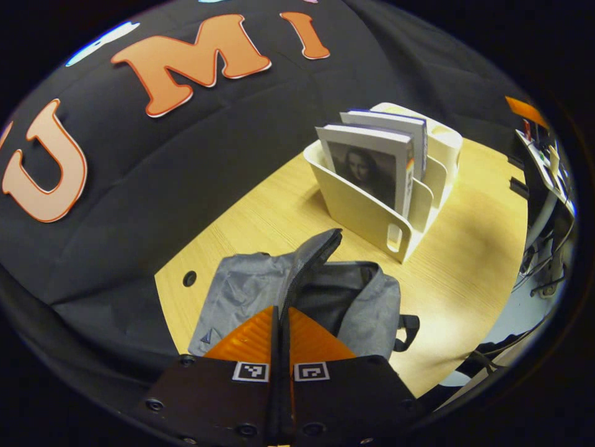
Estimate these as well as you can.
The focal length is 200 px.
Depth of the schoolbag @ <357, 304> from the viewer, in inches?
10.6 in
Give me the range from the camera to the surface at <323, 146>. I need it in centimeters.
33.5 cm
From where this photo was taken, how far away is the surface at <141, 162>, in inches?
13.3 in
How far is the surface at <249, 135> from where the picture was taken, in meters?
0.518 m
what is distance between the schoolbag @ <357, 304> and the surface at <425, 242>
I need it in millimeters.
218 mm
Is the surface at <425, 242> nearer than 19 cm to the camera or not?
No
